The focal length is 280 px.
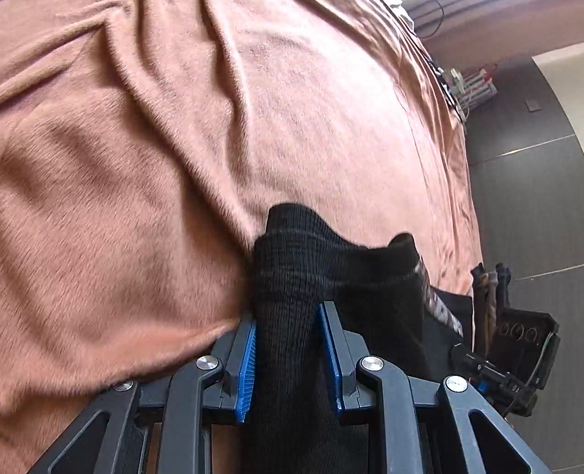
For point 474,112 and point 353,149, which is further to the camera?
point 474,112

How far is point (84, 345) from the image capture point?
65 millimetres

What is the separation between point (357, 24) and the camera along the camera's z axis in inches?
12.15

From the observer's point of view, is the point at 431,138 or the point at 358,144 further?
the point at 431,138

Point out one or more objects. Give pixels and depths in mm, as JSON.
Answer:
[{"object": "salmon blanket", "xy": [148, 124], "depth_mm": 98}, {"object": "black knit garment", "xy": [286, 266], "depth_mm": 117}]

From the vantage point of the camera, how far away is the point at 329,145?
19.2 cm

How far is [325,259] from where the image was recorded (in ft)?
0.423

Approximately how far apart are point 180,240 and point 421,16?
157.5 centimetres

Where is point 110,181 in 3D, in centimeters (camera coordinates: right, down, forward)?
(-6.4, -1.9, 8.4)

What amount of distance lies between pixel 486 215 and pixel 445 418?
1.598 m

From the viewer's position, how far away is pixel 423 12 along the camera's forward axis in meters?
0.956

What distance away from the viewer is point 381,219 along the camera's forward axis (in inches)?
8.82

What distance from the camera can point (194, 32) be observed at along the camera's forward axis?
12.2 centimetres

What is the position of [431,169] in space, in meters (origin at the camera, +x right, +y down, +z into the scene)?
(0.217, -0.105, 0.396)

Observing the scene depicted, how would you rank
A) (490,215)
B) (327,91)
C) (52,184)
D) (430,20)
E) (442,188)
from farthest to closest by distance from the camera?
(490,215), (430,20), (442,188), (327,91), (52,184)

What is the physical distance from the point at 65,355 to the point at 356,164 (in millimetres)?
215

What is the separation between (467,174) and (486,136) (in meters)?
1.105

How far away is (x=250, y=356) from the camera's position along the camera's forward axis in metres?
0.089
